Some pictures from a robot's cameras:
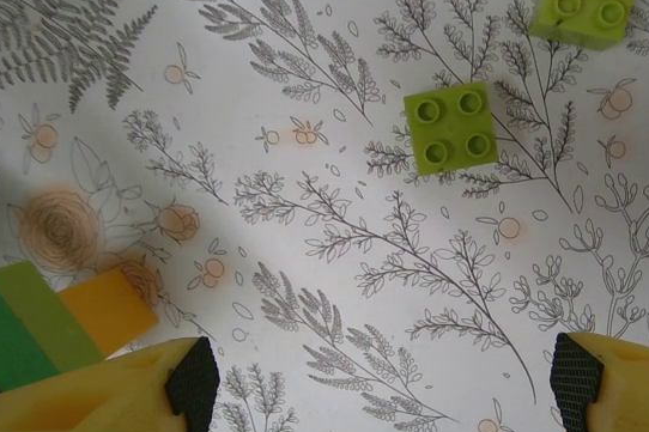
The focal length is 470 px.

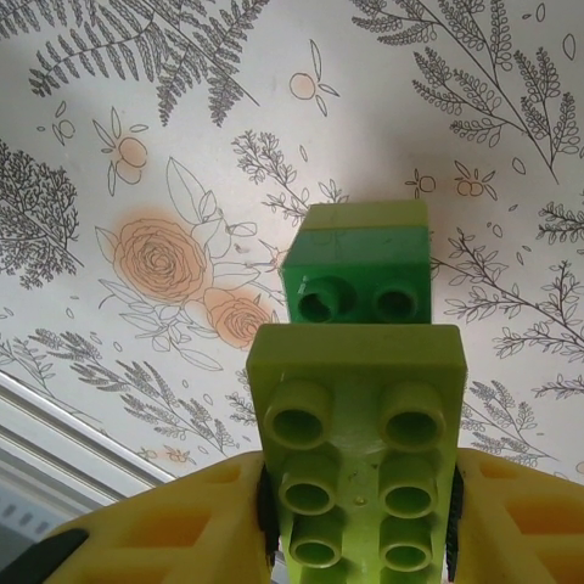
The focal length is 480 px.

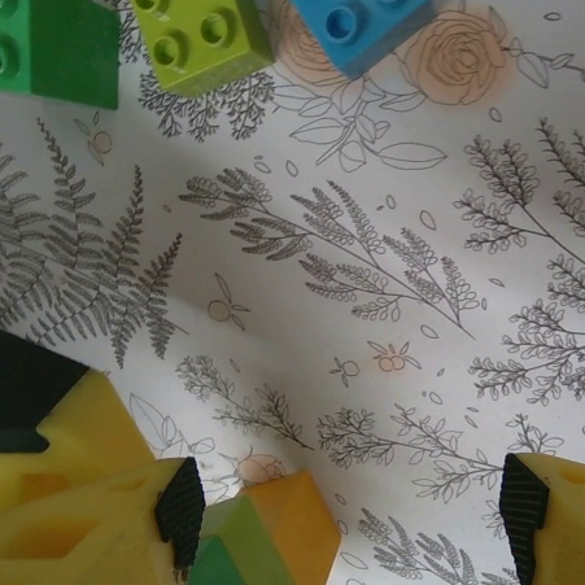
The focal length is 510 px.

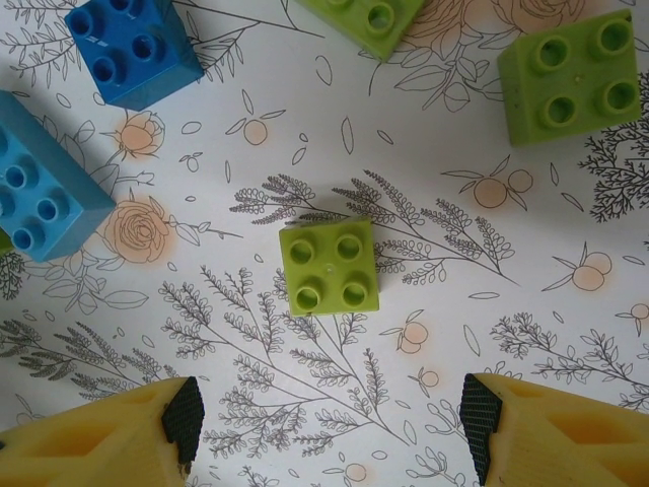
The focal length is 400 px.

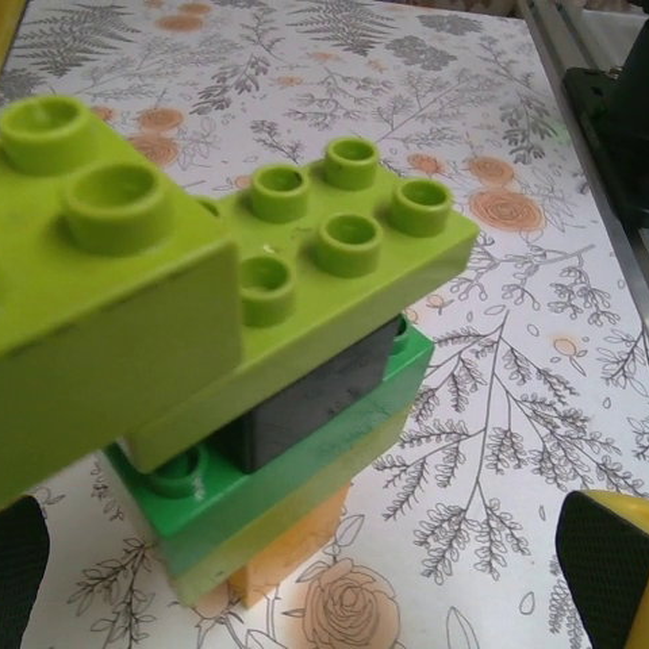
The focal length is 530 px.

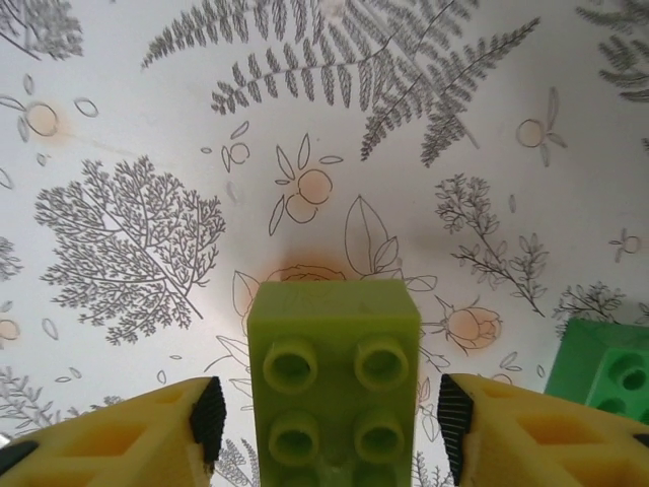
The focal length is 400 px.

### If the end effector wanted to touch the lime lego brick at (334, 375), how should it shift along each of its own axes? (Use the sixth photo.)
0.000 m right, 0.015 m up and 0.010 m back from the fingertips.

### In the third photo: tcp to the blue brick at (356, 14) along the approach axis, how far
That'd be 0.080 m.

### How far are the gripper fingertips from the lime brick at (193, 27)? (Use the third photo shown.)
0.131 m from the fingertips.

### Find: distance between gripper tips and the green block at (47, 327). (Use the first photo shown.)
Around 0.126 m to the green block at (47, 327).

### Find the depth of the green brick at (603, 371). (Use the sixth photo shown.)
I'd say 0.120 m.

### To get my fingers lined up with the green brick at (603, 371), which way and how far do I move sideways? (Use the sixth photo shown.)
Best guess: 0.083 m right.

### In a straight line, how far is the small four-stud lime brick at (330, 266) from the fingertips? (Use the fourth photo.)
Distance is 0.051 m.

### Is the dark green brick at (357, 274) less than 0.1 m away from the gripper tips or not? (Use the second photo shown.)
Yes

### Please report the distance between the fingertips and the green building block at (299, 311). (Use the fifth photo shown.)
roughly 0.044 m

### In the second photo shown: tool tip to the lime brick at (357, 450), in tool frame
I'd say 0.001 m left, 0.014 m up and 0.009 m back.

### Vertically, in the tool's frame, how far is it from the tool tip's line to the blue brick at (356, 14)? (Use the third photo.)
Nudge it 0.080 m up.

